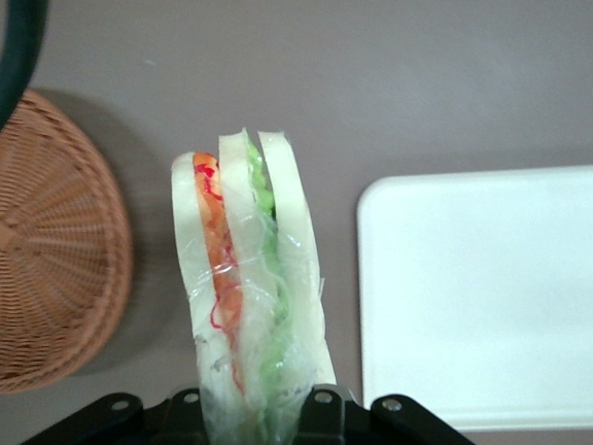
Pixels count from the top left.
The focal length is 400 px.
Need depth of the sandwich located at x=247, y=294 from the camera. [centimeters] 12.5cm
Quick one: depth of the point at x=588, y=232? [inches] 14.9in
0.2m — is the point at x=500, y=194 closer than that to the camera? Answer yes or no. no
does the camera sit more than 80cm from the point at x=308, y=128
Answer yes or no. no
